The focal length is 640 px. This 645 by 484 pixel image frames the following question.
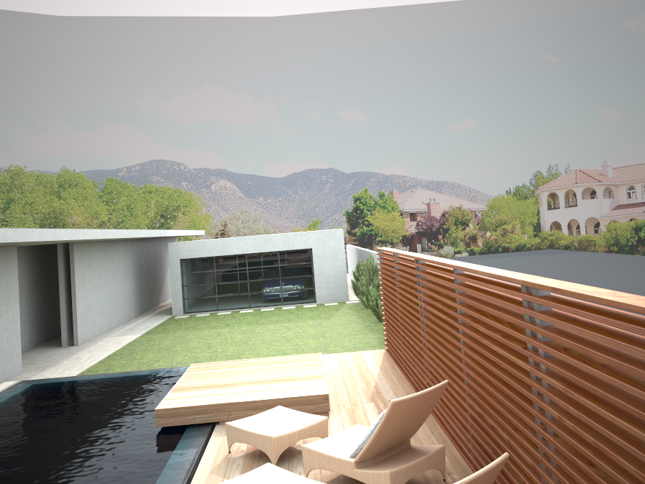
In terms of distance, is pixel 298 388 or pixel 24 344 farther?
pixel 24 344

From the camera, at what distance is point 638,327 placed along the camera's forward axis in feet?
8.35

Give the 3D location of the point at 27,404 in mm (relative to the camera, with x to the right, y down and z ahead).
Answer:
(-4208, 2306, 9305)

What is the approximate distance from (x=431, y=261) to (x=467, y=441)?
1.69m

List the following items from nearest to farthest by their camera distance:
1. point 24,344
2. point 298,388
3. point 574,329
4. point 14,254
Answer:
1. point 574,329
2. point 298,388
3. point 14,254
4. point 24,344

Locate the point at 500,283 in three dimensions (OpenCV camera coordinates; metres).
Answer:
(1.25, 0.29, 4.52)

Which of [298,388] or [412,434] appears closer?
[412,434]

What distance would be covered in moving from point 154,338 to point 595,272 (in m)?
23.2

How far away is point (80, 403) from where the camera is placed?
9121 millimetres

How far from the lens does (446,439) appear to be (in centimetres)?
645

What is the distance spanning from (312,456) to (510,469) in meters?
1.72

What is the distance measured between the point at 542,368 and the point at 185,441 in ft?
14.8

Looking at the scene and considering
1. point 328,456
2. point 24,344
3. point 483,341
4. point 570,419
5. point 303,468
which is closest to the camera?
point 570,419

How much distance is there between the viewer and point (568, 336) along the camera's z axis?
3.35 meters

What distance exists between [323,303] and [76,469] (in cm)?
1839

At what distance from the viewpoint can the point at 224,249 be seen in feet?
81.1

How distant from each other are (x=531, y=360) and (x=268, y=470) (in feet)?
7.79

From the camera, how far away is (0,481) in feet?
20.6

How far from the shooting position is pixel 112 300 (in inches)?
871

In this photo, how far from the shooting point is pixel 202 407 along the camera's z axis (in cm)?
750

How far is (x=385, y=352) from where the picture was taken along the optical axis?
35.7 ft

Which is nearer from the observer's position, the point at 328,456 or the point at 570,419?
the point at 570,419

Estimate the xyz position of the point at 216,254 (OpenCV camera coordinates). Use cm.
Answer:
(-412, 49, 2470)
